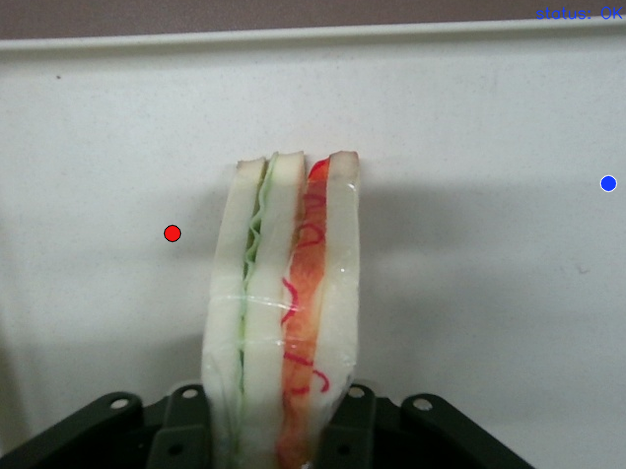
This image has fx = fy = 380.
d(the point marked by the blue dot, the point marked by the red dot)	19.9 cm.
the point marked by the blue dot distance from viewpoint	17.3 cm.
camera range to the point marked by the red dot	16.7 cm.
